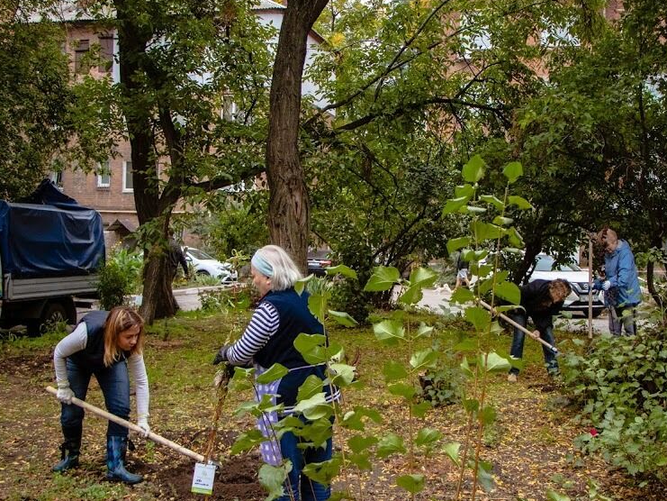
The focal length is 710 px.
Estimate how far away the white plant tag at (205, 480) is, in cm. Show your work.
Opposite edges: (209, 461), (203, 495)
Real size ≈ 19.5 cm
Size in pixels = sqrt((209 - 203)^2 + (495 - 461)^2) = 35 px
Depth = focal length * real size / size in pixels = 710 * 19.5 / 35 = 395.6 cm
